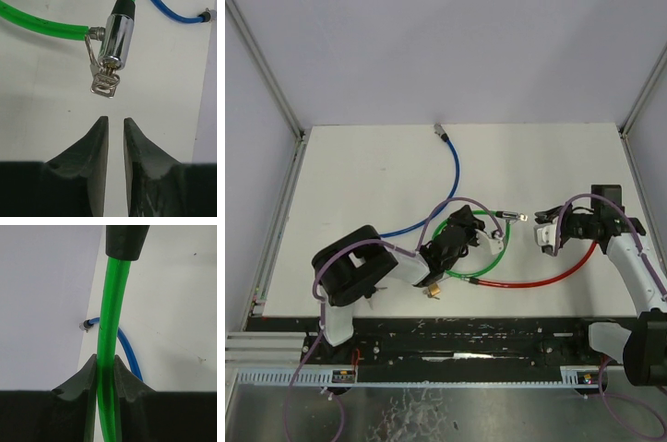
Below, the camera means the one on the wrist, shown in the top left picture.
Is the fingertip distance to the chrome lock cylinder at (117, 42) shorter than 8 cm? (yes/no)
yes
